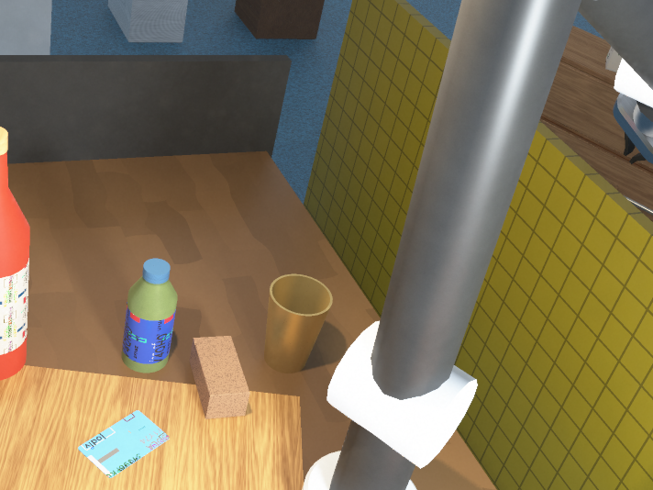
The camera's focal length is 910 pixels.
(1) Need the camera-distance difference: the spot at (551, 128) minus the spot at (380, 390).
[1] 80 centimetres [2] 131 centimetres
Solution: 2
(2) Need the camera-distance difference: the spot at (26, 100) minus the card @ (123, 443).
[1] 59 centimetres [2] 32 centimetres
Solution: 2
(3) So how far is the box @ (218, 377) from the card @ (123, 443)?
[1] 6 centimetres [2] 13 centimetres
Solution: 2
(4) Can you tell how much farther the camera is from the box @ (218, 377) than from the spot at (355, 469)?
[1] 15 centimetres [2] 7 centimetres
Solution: 1
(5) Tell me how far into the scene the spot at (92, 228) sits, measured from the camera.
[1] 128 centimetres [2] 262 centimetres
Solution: 1
